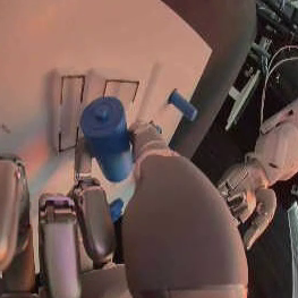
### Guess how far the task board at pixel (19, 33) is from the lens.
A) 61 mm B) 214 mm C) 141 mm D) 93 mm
A

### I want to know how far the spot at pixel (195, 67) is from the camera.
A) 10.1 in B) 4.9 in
A

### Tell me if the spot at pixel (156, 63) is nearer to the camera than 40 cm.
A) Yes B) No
A

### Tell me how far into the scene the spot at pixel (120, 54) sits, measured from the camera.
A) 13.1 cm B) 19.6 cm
A

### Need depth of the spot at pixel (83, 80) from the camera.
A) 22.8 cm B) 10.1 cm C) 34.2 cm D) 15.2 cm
B

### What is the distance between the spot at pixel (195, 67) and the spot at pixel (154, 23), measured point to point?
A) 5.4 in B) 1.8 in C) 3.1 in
A

